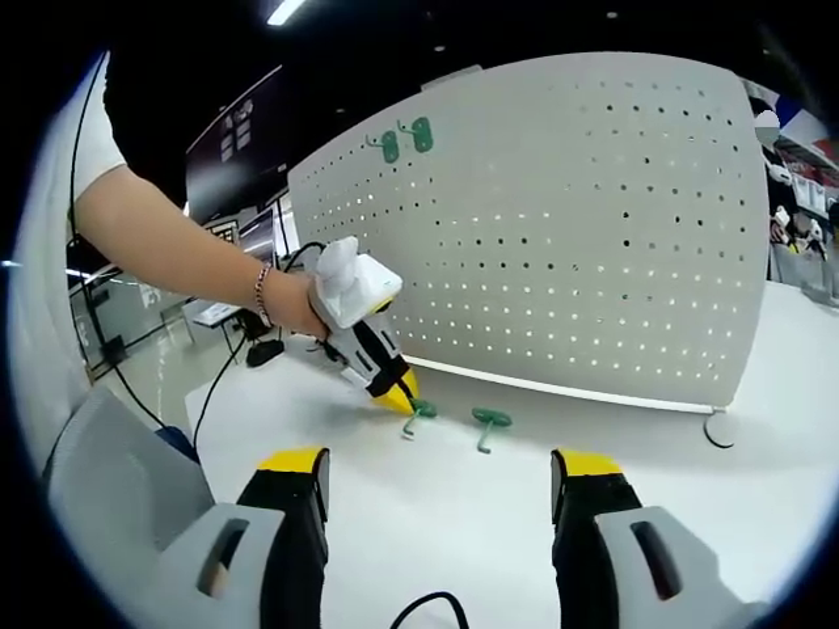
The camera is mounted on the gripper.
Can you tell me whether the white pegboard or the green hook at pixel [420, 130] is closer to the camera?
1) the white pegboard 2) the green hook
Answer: 1
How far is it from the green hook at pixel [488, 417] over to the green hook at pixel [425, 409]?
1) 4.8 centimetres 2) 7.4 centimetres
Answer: 2
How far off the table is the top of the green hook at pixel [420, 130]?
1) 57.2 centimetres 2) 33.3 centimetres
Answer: 2
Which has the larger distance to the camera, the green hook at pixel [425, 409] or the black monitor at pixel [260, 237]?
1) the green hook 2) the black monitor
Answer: 2
